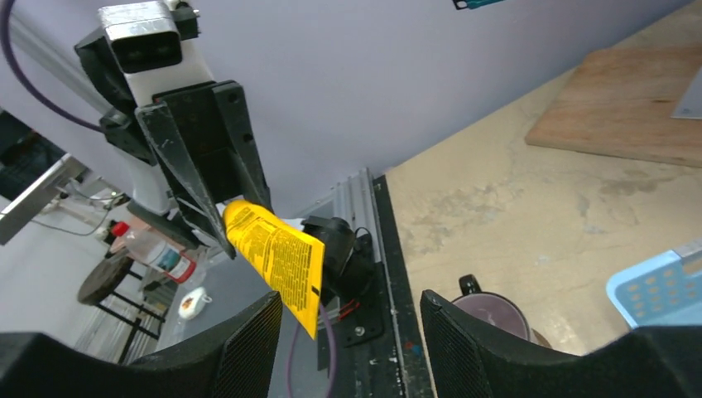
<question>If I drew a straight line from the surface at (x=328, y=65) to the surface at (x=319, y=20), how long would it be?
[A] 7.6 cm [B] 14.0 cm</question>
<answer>A</answer>
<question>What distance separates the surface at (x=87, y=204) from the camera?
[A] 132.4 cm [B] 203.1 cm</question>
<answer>A</answer>
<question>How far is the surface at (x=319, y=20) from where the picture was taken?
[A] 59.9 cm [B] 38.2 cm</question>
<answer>A</answer>
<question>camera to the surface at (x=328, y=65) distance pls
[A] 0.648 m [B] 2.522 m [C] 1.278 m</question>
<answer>A</answer>
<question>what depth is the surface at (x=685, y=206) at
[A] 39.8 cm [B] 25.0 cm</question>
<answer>A</answer>
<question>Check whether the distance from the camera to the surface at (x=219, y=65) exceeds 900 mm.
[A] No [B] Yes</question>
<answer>A</answer>
